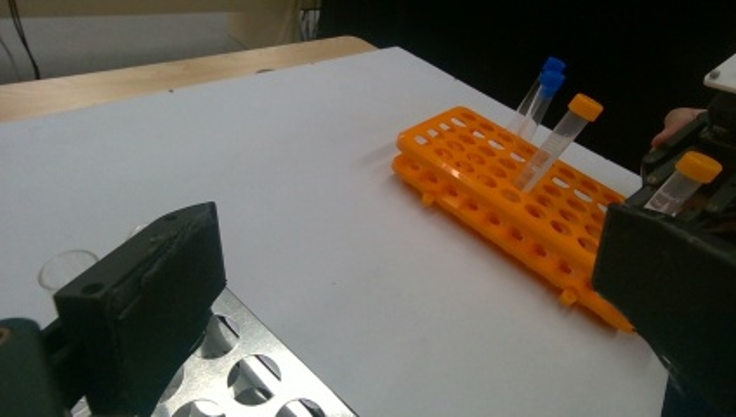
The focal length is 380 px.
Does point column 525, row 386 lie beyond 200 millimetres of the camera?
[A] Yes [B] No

A

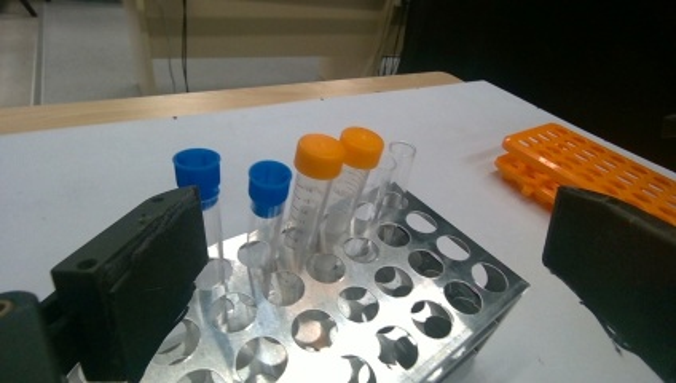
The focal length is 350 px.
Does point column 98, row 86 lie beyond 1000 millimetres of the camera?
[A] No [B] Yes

B

